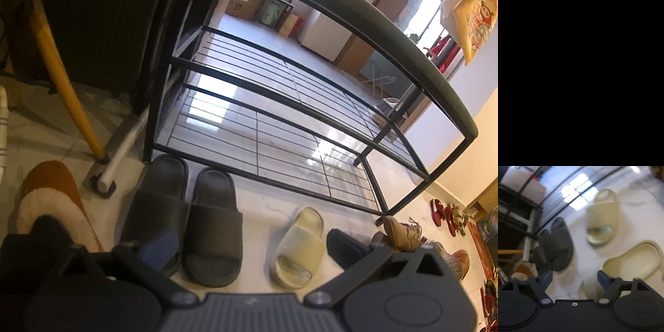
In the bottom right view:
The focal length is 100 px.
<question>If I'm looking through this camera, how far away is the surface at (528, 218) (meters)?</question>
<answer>I'd say 0.621 meters.</answer>
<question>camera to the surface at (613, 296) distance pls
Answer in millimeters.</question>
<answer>It's roughly 64 millimeters from the lens.</answer>
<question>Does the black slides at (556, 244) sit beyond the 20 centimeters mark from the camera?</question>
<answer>Yes.</answer>
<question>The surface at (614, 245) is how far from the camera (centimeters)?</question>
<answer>Around 29.5 centimeters.</answer>
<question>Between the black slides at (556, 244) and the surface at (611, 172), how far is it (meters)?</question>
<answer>About 0.386 meters, straight-line.</answer>
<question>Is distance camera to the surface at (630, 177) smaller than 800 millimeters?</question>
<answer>Yes.</answer>
